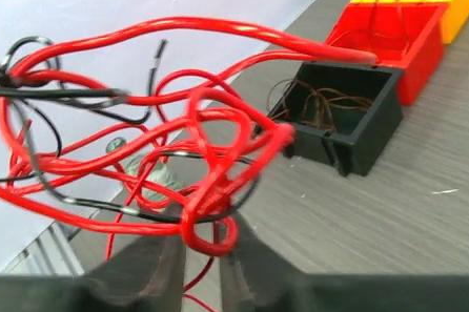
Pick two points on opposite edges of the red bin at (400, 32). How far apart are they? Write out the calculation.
Physical size: about 15.4 cm
Opposite edges: (348, 5), (438, 63)
Size in the image = sqrt((438 - 348)^2 + (63 - 5)^2) = 107 px
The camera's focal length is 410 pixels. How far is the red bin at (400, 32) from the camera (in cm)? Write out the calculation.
Depth = focal length * physical size / size in the image = 410 * 15.4 / 107 = 59.0 cm
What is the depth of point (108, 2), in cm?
65.6
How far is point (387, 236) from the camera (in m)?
0.438
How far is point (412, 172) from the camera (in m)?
0.471
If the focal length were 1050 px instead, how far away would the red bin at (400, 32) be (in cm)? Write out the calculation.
Depth = focal length * physical size / size in the image = 1050 * 15.4 / 107 = 151.1 cm
